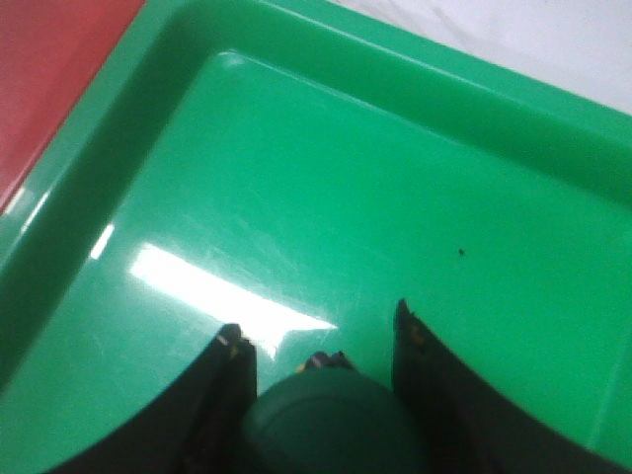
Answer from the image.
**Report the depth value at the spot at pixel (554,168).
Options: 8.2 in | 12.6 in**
8.2 in

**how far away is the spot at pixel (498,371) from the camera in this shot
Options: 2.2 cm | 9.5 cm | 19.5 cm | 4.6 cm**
19.5 cm

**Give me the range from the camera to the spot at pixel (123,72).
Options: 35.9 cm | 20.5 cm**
20.5 cm

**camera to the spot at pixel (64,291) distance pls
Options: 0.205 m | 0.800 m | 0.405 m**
0.205 m

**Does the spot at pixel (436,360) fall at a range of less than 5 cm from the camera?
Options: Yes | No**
No

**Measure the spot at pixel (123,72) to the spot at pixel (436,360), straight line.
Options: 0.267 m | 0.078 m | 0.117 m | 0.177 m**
0.177 m

